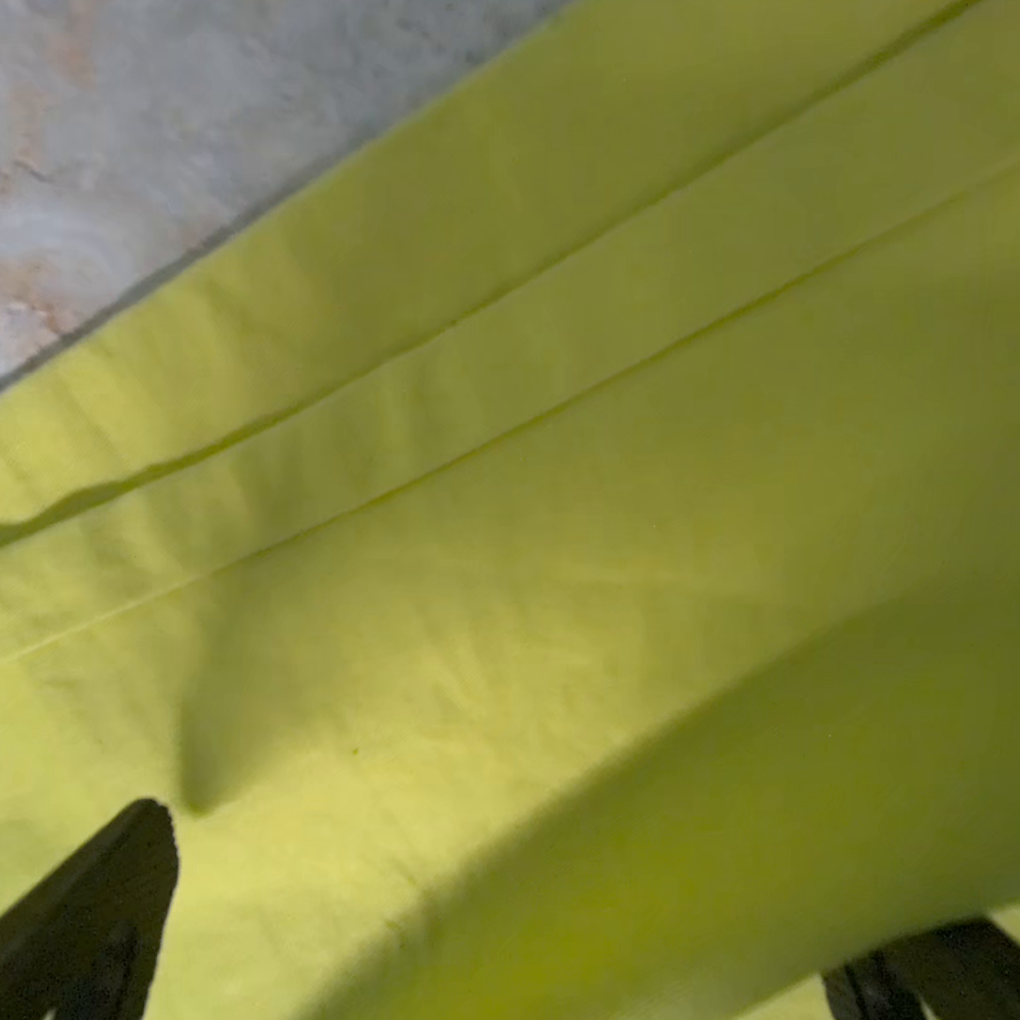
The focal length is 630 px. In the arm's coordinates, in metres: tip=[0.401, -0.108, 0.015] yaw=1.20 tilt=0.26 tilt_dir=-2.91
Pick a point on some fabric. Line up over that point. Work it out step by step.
Fabric: at (674, 552)
Where the gripper would land: (480, 780)
Error right in the image ≈ 0.027 m
Error up in the image ≈ 0.040 m
Image right, in the arm's axes = (cos(yaw), sin(yaw)) = (cos(1.20), sin(1.20)) = (0.362, 0.932)
Image up, in the arm's axes = (-sin(yaw), cos(yaw)) = (-0.932, 0.362)
Move = error right * image right + error up * image up = 0.027 * (0.362, 0.932) + 0.040 * (-0.932, 0.362) = (-0.028, 0.040) m
New position = tip + move = (0.401, -0.108) + (-0.028, 0.040) = (0.373, -0.068) m
Length of the move = sqrt((-0.028)^2 + 0.040^2) = 0.049 m
Lined up before moving (within 0.02 m)? 0.049 >= 0.02, so no
